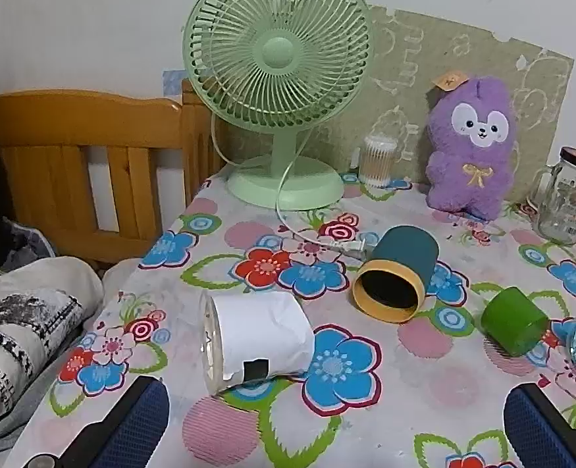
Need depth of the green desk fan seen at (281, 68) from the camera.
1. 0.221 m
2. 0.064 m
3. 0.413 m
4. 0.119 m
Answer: 3
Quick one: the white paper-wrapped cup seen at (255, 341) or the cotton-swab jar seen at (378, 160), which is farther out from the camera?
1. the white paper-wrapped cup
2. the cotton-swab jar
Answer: 2
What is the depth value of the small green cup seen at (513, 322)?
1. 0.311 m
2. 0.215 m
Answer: 1
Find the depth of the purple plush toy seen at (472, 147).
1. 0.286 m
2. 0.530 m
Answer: 2
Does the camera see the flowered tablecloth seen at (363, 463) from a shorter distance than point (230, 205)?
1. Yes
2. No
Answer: 1
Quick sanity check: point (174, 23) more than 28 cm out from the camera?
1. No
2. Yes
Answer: 2
